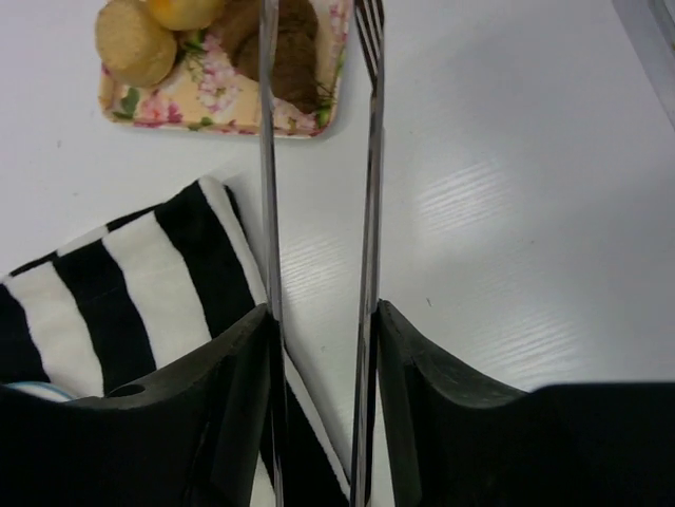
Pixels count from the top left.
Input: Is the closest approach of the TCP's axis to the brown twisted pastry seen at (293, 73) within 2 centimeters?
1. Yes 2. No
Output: 2. No
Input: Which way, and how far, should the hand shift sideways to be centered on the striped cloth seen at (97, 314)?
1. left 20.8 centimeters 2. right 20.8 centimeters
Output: 1. left 20.8 centimeters
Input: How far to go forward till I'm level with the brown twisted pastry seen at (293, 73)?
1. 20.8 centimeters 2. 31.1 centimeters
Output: 1. 20.8 centimeters
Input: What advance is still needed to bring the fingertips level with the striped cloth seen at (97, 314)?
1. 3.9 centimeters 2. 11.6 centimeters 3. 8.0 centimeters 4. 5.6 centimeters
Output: 2. 11.6 centimeters
